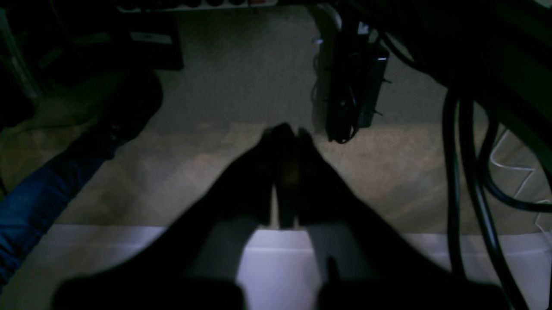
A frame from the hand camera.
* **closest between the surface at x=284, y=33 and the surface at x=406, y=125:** The surface at x=284, y=33
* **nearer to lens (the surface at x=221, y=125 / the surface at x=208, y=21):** The surface at x=208, y=21
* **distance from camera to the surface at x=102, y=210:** 1020 millimetres
